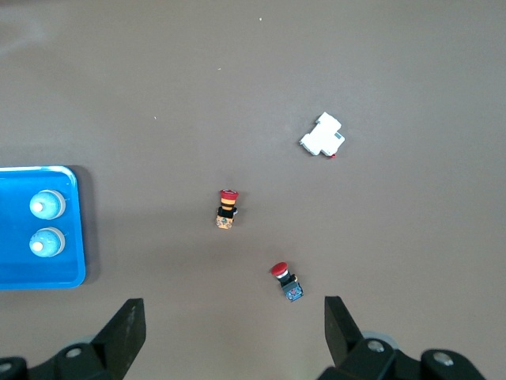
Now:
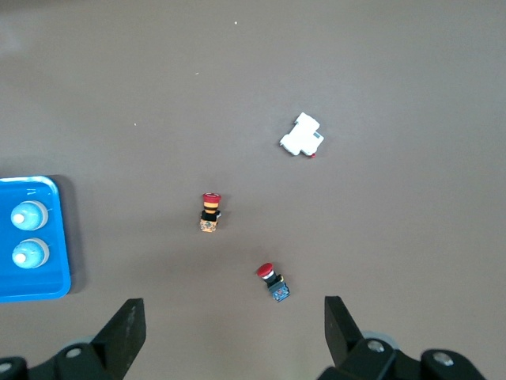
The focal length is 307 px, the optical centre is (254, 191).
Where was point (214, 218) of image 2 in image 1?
[231, 215]
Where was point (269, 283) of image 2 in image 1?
[283, 282]
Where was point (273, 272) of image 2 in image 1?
[287, 272]
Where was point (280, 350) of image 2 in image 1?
[290, 349]
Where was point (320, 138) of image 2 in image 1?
[341, 138]
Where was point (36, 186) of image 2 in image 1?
[55, 176]
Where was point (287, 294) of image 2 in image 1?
[300, 294]
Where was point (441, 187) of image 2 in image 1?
[461, 193]
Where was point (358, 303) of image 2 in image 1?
[371, 306]
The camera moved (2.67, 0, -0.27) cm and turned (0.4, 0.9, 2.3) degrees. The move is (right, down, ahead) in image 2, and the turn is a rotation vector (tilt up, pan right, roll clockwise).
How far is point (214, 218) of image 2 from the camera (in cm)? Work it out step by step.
In image 1: (231, 215)
Lens distortion: small
Corrected for the turn = (231, 215) rotated by (-0.4, -0.9, -2.3) degrees = (227, 218)
Shift in x = 227 - 214 = 13 px
Pixels from centre = 227 - 254 = -27 px
Depth = (focal length × move right - pixels from centre × move ahead) / shift = (307 × 2.67 - (-27) × (-0.27)) / 13 = (819.69 - 7.29) / 13 = 812.4 / 13 = 62.5 cm
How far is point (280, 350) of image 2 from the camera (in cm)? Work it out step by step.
In image 1: (290, 349)
Lens distortion: small
Corrected for the turn = (290, 349) rotated by (-0.4, -0.9, -2.3) degrees = (292, 350)
Shift in x = 292 - 280 = 12 px
Pixels from centre = 292 - 254 = 38 px
Depth = (focal length × move right - pixels from centre × move ahead) / shift = (307 × 2.67 - 38 × (-0.27)) / 12 = (819.69 - (-10.26)) / 12 = 829.95 / 12 = 69.2 cm
